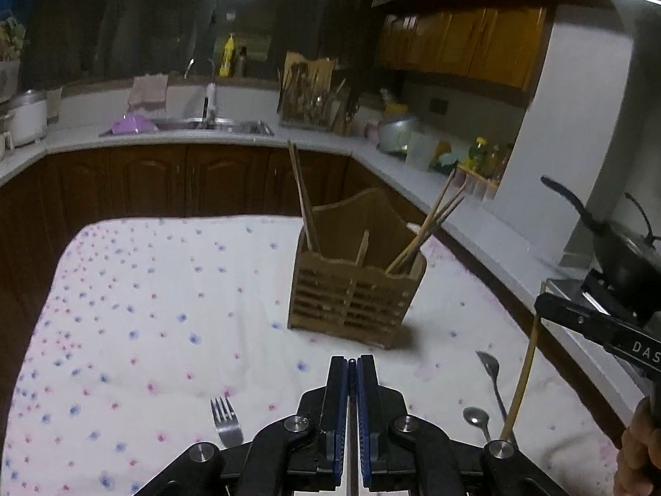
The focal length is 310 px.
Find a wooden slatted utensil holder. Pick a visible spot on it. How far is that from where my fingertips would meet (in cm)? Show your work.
Where the fingertips would meet: at (347, 366), depth ≈ 13.1 cm
Wooden slatted utensil holder: at (356, 296), depth ≈ 36.7 cm
Ahead = object depth - fingertip depth = 36.7 - 13.1 = 23.6 cm
Right of the fingertips ≈ 1.0 cm
Down from the fingertips ≈ -2.3 cm
Distance = √(ahead² + right² + down²) = √(23.6² + 1.0² + (-2.3)²) = 23.7 cm
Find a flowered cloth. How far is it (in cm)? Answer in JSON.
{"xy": [139, 338], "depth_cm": 30.7}
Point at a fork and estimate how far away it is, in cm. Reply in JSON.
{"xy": [225, 421], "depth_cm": 26.5}
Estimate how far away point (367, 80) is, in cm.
170.2
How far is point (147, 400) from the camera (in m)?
0.253
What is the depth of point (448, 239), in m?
0.790
